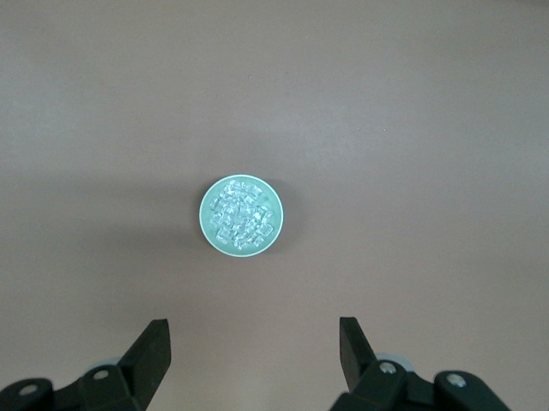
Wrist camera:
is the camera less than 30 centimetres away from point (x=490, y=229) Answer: No.
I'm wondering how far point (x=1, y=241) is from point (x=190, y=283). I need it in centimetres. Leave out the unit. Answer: 33
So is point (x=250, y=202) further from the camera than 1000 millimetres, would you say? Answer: No.
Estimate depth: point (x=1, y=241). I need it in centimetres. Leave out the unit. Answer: 57
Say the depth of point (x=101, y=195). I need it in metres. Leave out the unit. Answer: 0.57
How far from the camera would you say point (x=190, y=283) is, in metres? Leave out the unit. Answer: 0.60
